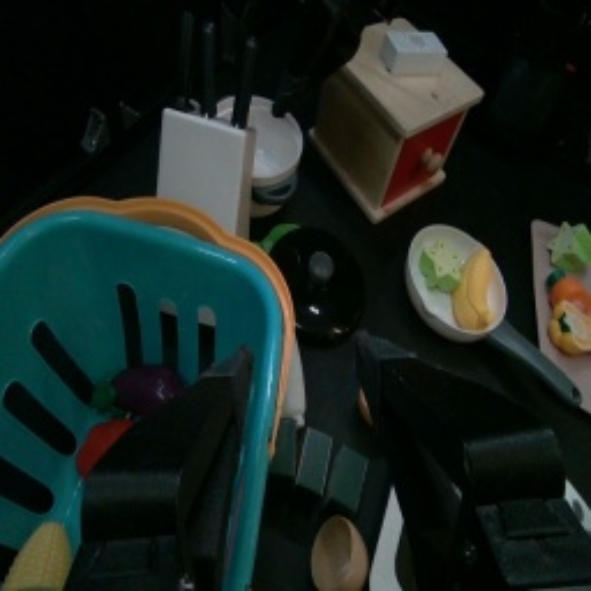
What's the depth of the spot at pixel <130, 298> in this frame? 260 millimetres.
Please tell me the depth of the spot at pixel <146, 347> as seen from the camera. 282 millimetres.
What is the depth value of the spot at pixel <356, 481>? 265 millimetres.
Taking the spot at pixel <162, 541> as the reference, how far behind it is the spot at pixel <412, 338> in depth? 314 millimetres.
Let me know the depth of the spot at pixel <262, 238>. 412 millimetres.
